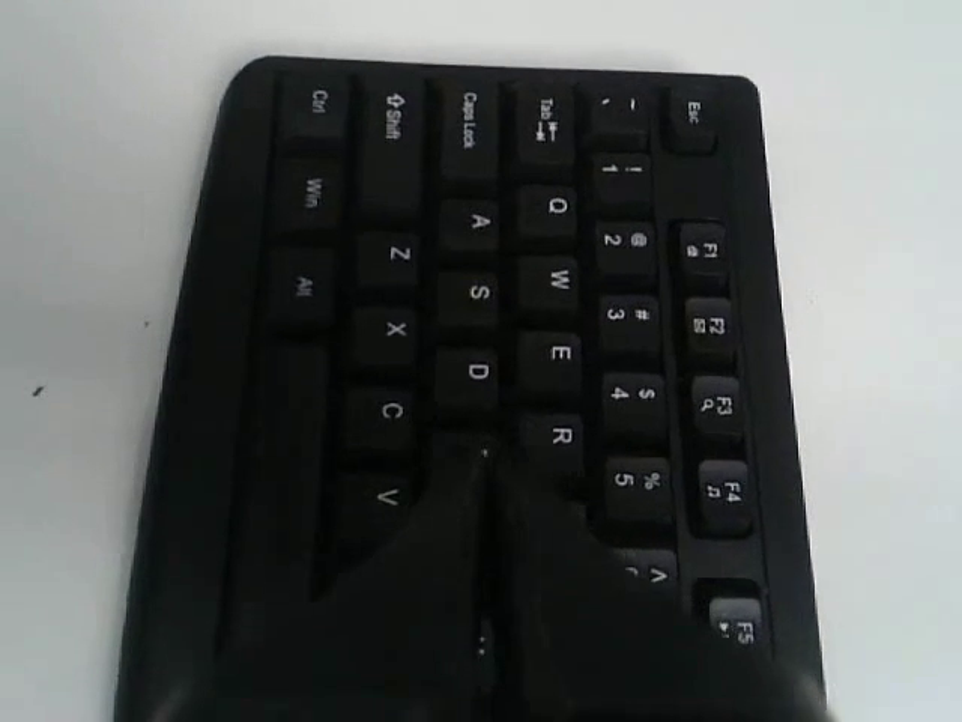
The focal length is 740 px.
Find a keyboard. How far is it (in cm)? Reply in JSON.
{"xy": [439, 256], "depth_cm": 17.7}
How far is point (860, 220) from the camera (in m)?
0.211
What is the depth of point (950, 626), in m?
0.181
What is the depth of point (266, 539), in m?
0.156
